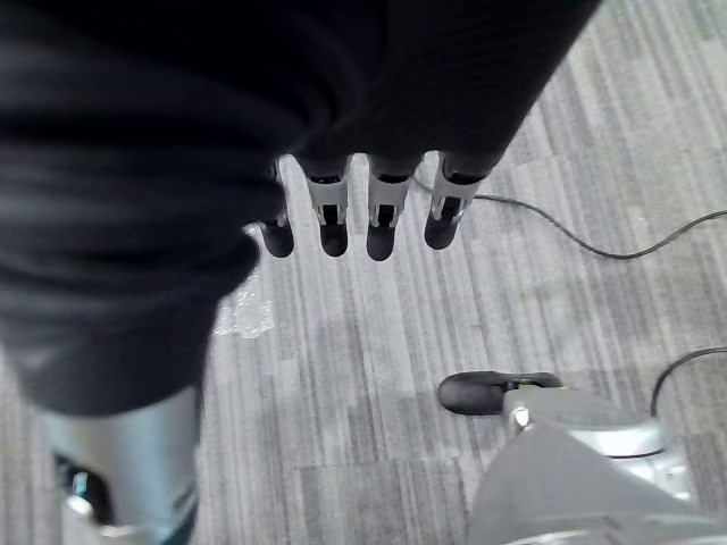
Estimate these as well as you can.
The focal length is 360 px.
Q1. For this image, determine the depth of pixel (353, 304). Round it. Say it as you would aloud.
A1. twenty-six inches

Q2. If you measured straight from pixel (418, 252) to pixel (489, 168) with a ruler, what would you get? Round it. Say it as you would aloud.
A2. twenty-two inches

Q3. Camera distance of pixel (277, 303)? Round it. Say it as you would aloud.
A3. twenty-seven inches

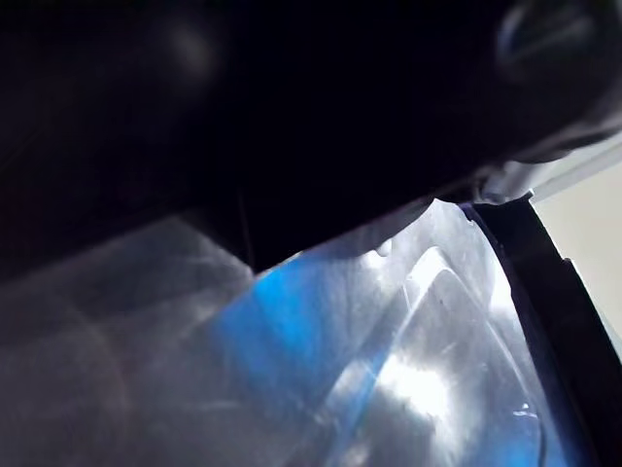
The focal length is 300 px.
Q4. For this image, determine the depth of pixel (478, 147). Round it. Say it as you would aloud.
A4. three inches

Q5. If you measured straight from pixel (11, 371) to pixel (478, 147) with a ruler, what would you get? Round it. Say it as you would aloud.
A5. six inches

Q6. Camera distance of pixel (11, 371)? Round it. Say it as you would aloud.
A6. four inches

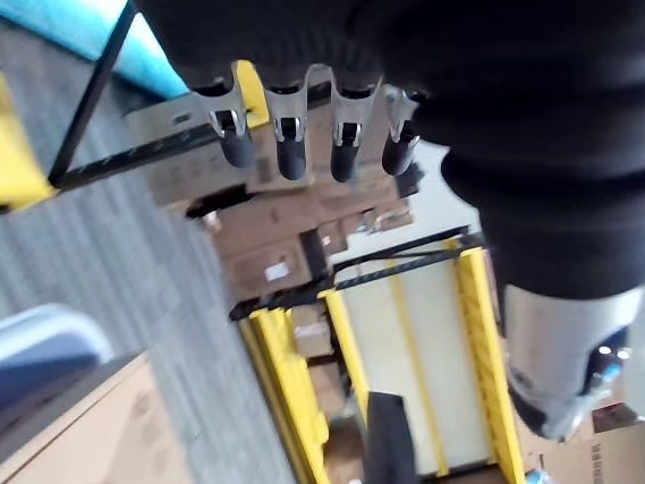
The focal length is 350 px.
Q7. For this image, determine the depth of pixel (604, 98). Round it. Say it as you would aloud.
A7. three inches

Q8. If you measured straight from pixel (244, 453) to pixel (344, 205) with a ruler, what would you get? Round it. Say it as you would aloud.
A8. forty-one inches

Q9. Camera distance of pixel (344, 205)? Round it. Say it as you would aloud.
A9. fifty-seven inches

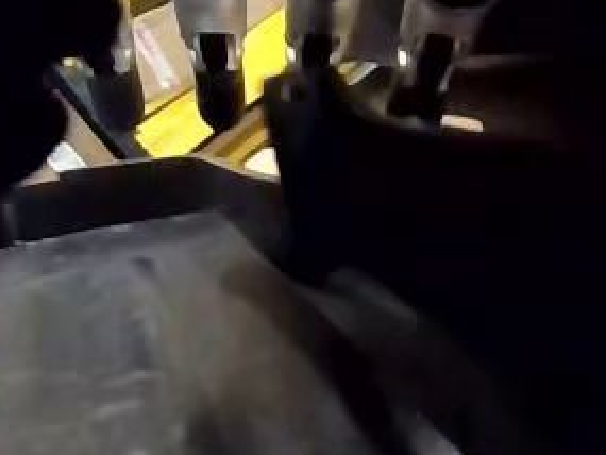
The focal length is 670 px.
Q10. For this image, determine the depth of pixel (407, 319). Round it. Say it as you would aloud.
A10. four inches

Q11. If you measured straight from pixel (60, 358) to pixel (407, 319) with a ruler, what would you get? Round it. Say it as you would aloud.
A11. three inches

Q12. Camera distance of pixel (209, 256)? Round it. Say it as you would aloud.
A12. six inches

